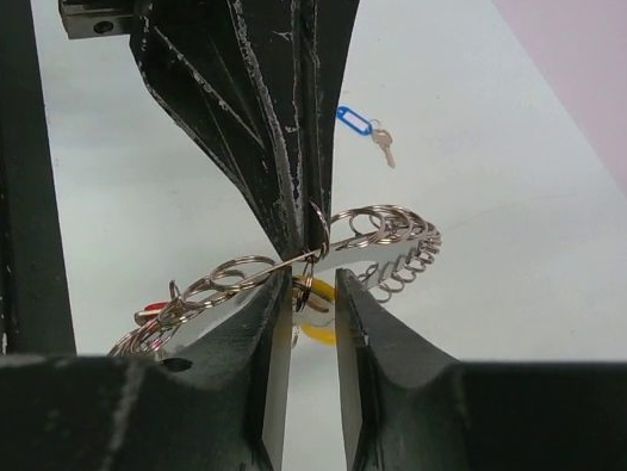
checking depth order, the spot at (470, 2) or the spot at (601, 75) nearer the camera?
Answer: spot at (601, 75)
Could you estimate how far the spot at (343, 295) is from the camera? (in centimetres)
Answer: 12.0
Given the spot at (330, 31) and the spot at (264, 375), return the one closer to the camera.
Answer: spot at (264, 375)
